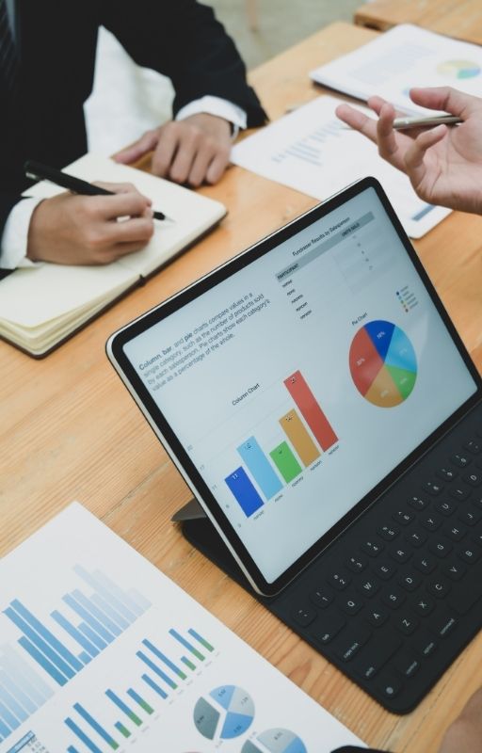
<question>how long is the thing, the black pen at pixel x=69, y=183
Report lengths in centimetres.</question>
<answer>Probably 12.4 centimetres.</answer>
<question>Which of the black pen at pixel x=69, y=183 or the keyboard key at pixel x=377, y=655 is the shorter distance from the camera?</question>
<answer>The keyboard key, by the look of it.</answer>
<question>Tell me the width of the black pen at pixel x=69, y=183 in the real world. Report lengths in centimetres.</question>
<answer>I'd put it at 1.1 centimetres.</answer>
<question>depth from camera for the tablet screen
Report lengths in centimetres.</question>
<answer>Around 62.9 centimetres.</answer>
